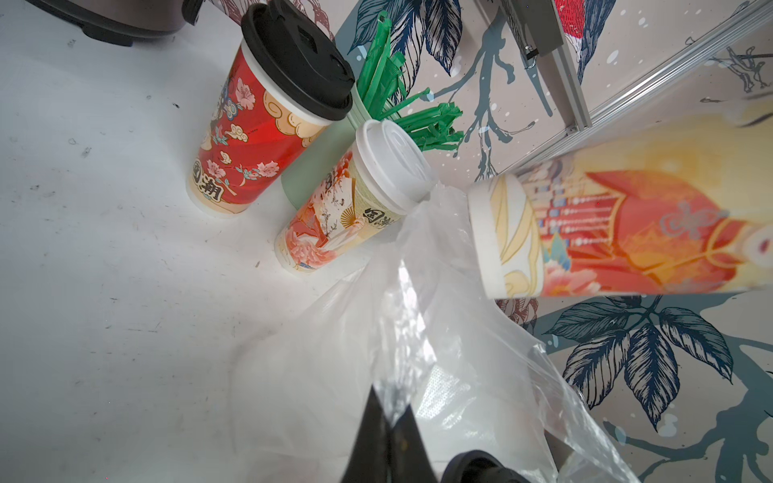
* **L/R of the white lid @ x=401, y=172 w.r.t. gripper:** right
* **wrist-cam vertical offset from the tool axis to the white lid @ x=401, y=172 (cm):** 3.4 up
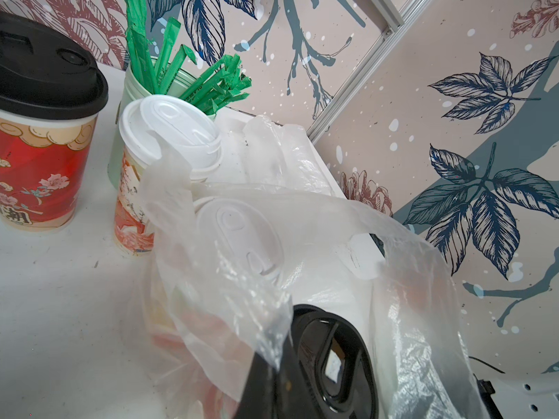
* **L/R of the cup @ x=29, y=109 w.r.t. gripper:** left
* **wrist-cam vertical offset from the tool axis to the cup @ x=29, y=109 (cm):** 7.1 up
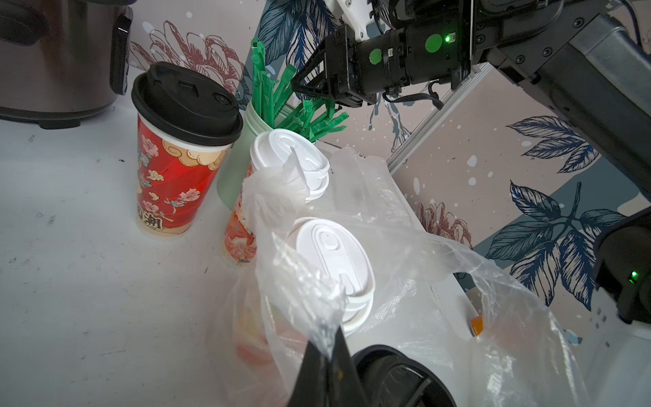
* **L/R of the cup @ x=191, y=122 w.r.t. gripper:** left
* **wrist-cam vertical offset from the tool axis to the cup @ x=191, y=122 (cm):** 5.6 up
